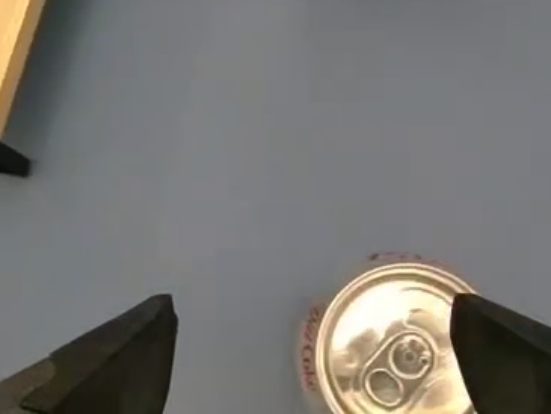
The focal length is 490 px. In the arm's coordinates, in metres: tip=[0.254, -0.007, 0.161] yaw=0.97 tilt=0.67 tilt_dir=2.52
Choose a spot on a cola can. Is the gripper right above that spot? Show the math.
Cola can: pixel (399, 358)
Spot straight below the gripper: (284, 367)
Gap right in the picture ≈ 0.028 m
Gap up in the picture ≈ -0.005 m
Picture right, in the arm's axes = (cos(yaw), sin(yaw)) = (cos(0.97), sin(0.97)) = (0.565, 0.825)
Picture up, in the arm's axes = (-sin(yaw), cos(yaw)) = (-0.825, 0.565)
Move = gap right * picture right + gap up * picture up = 0.028 * (0.565, 0.825) + (-0.005) * (-0.825, 0.565) = (0.020, 0.020) m
Goal = tip + move = (0.254, -0.007) + (0.020, 0.020) = (0.274, 0.013) m
Length of the move = sqrt(0.020^2 + 0.020^2) = 0.028 m
Lined up (within 0.02 m)? 0.028 >= 0.02, so no
